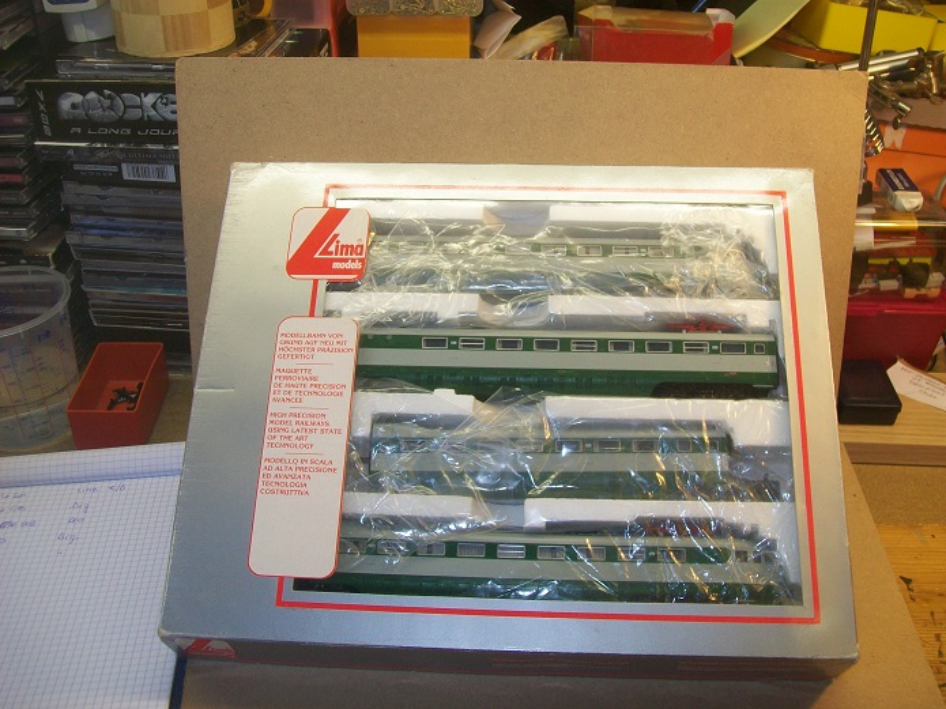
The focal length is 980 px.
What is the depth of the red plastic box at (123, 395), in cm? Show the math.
Endpoints: (117, 342), (117, 446)
Actual size ≈ 8.3 cm
Size in the image = 446 − 342 = 104 px
Depth = focal length × actual size ÷ size in the image = 980 × 8.3 ÷ 104 = 78.2 cm
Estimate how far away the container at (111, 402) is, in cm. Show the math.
Endpoints: (117, 342), (117, 446)
Actual size ≈ 8.3 cm
Size in the image = 446 − 342 = 104 px
Depth = focal length × actual size ÷ size in the image = 980 × 8.3 ÷ 104 = 78.2 cm
